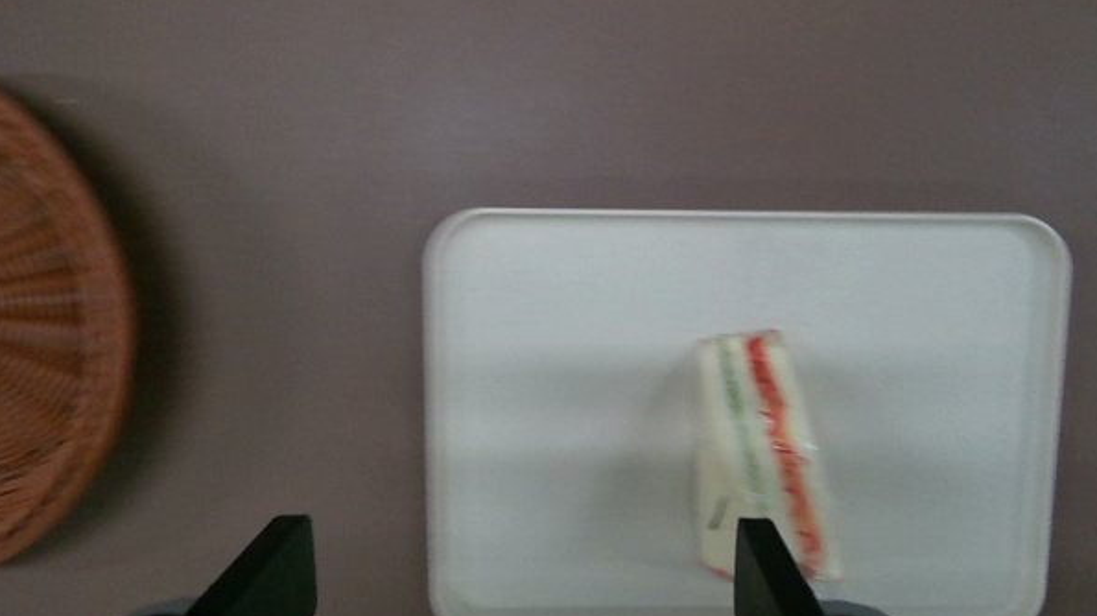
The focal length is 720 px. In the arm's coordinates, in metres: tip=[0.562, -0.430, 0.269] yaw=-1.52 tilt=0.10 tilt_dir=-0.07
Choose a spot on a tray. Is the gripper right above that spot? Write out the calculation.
Tray: at (544, 401)
Going straight down, the gripper lands at: (556, 355)
Error right in the picture ~ -0.007 m
Error up in the picture ~ -0.028 m
Picture right, in the arm's axes = (cos(yaw), sin(yaw)) = (cos(-1.52), sin(-1.52)) = (0.051, -0.999)
Picture up, in the arm's axes = (-sin(yaw), cos(yaw)) = (0.999, 0.051)
Move = error right * picture right + error up * picture up = -0.007 * (0.051, -0.999) + (-0.028) * (0.999, 0.051) = (-0.028, 0.006) m
Target = tip + move = (0.562, -0.430) + (-0.028, 0.006) = (0.534, -0.424) m
Distance to move = sqrt((-0.028)**2 + 0.006**2) = 0.029 m
Lined up (within 0.02 m)? 0.029 >= 0.02, so no
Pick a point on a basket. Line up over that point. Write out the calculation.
Basket: at (45, 345)
Going straight down, the gripper lands at: (556, 355)
Error right in the picture ~ -0.292 m
Error up in the picture ~ 0.011 m
Picture right, in the arm's axes = (cos(yaw), sin(yaw)) = (cos(-1.52), sin(-1.52)) = (0.051, -0.999)
Picture up, in the arm's axes = (-sin(yaw), cos(yaw)) = (0.999, 0.051)
Move = error right * picture right + error up * picture up = -0.292 * (0.051, -0.999) + 0.011 * (0.999, 0.051) = (-0.004, 0.292) m
Target = tip + move = (0.562, -0.430) + (-0.004, 0.292) = (0.558, -0.138) m
Distance to move = sqrt((-0.004)**2 + 0.292**2) = 0.292 m
Lined up to begin with (within 0.02 m)? 0.292 >= 0.02, so no
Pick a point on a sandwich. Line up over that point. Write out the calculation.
Sandwich: at (764, 456)
Going straight down, the gripper lands at: (556, 355)
Error right in the picture ~ 0.115 m
Error up in the picture ~ -0.051 m
Picture right, in the arm's axes = (cos(yaw), sin(yaw)) = (cos(-1.52), sin(-1.52)) = (0.051, -0.999)
Picture up, in the arm's axes = (-sin(yaw), cos(yaw)) = (0.999, 0.051)
Move = error right * picture right + error up * picture up = 0.115 * (0.051, -0.999) + (-0.051) * (0.999, 0.051) = (-0.045, -0.117) m
Target = tip + move = (0.562, -0.430) + (-0.045, -0.117) = (0.517, -0.547) m
Distance to move = sqrt((-0.045)**2 + (-0.117)**2) = 0.125 m
Lined up to begin with (within 0.02 m)? 0.125 >= 0.02, so no
